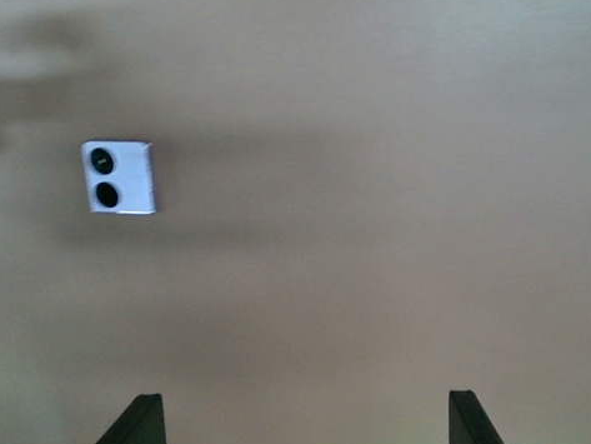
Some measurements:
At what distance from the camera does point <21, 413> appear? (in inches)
28.9 inches
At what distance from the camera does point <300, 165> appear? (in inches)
21.7 inches
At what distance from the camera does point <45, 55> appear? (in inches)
22.1 inches
